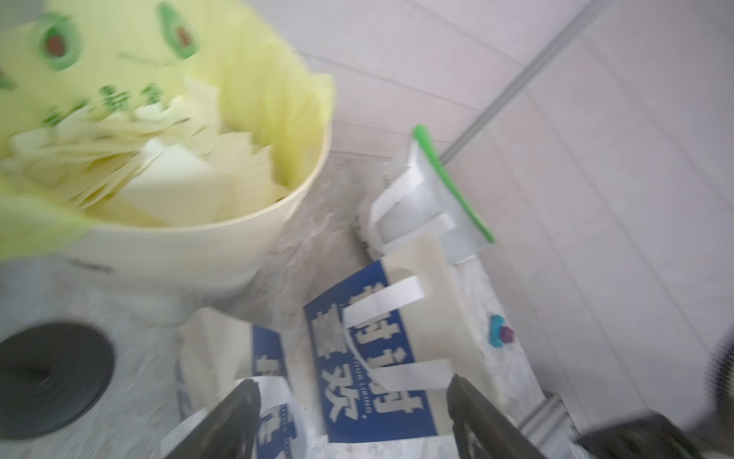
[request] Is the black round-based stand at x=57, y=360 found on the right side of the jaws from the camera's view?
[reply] No.
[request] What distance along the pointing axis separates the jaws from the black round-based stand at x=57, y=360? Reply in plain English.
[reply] Along the gripper's pointing direction, the black round-based stand at x=57, y=360 lies ahead of the fingertips by 5.3in.
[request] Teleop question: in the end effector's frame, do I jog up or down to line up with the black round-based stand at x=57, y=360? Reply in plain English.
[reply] In the gripper's own frame, the vertical direction toward the black round-based stand at x=57, y=360 is down.
